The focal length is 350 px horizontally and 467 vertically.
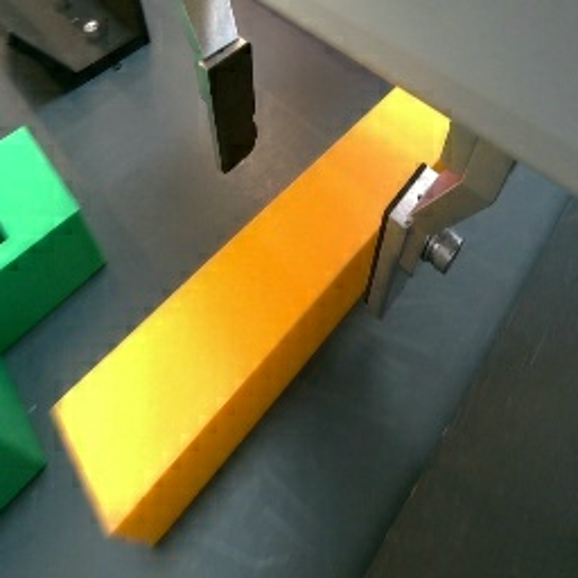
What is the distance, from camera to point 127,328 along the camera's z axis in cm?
16.1

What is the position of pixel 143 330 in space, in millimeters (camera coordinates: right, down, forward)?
(-47, 11, 119)

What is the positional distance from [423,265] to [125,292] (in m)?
0.15

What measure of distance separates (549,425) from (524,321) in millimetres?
44

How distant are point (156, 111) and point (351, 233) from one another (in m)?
0.16

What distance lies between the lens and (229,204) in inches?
7.57

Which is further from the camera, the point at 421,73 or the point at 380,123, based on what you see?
the point at 380,123

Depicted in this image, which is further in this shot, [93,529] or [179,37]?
[179,37]

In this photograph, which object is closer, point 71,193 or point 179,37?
point 71,193

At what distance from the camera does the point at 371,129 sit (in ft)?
0.53

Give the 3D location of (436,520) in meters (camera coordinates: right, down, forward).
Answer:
(0.049, 0.055, 0.110)

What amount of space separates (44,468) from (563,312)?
0.674 ft

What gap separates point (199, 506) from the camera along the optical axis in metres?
0.13

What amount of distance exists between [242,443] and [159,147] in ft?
0.48

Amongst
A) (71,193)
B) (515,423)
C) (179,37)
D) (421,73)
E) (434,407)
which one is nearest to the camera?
(421,73)

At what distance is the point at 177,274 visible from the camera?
0.17 meters

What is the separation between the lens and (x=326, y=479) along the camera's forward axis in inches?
5.24

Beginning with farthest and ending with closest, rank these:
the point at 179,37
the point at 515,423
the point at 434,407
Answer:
1. the point at 179,37
2. the point at 434,407
3. the point at 515,423

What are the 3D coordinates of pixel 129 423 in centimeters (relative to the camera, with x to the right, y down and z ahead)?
(-4.6, 3.1, 10.6)

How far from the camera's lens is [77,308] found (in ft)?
0.55

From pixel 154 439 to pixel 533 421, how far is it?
4.69 inches

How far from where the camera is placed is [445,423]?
0.14 meters

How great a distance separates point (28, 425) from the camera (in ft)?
0.46
